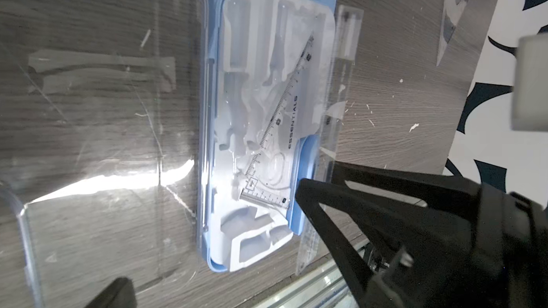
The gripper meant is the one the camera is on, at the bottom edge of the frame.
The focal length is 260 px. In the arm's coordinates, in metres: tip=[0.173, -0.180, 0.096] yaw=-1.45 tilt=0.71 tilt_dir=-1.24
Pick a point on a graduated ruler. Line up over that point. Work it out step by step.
Graduated ruler: at (255, 191)
Spot straight below the gripper: (152, 201)
Gap right in the image ≈ 0.067 m
Gap up in the image ≈ -0.010 m (measured in the arm's xy plane; from this camera angle, the point appears above the landing spot)
Image right, in the arm's axes = (cos(yaw), sin(yaw)) = (cos(-1.45), sin(-1.45)) = (0.121, -0.993)
Image up, in the arm's axes = (-sin(yaw), cos(yaw)) = (0.993, 0.121)
Move = gap right × image right + gap up × image up = 0.067 × (0.121, -0.993) + (-0.010) × (0.993, 0.121) = (-0.002, -0.068) m
Goal = tip + move = (0.173, -0.180) + (-0.002, -0.068) = (0.171, -0.248) m
Distance to move = √((-0.002)² + (-0.068)²) = 0.068 m
Lined up before the move (within 0.02 m)? 0.068 ≥ 0.02, so no
